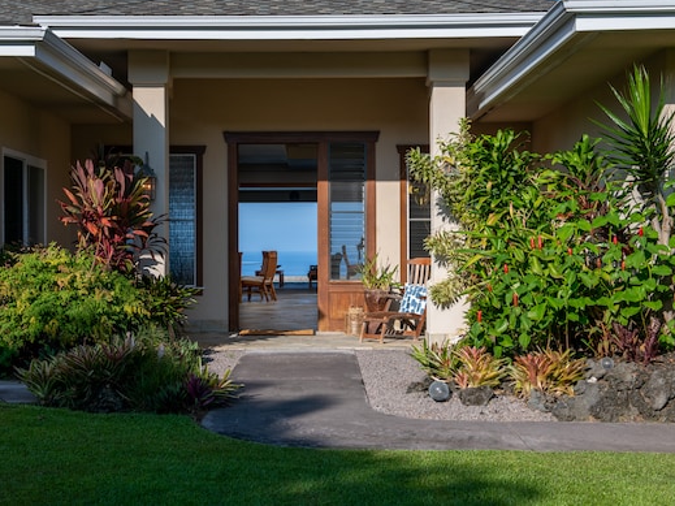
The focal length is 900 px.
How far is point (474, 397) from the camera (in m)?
6.938
